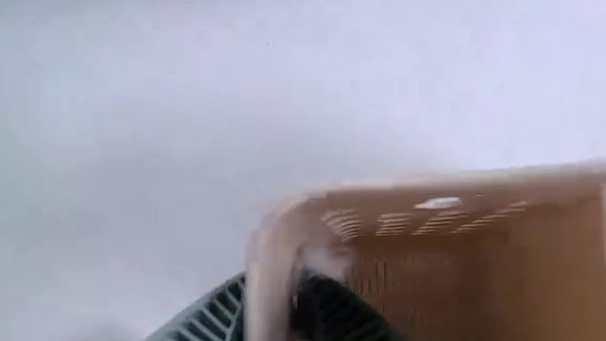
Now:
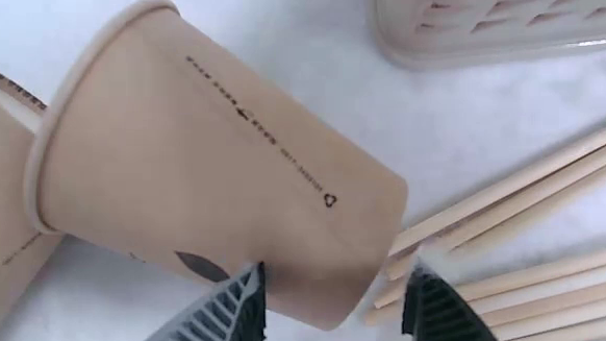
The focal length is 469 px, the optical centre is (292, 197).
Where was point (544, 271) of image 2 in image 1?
out of view
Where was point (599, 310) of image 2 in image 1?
out of view
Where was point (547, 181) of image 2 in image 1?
out of view
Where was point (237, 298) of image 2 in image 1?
on the gripper
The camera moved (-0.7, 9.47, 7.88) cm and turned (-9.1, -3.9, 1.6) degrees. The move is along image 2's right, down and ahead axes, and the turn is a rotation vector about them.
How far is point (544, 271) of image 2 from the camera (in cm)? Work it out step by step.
In image 1: out of view, so can't triangulate
Depth by eye ≈ 16.2 cm
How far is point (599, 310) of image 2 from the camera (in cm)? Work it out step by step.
In image 1: out of view, so can't triangulate
Depth by eye ≈ 16.2 cm
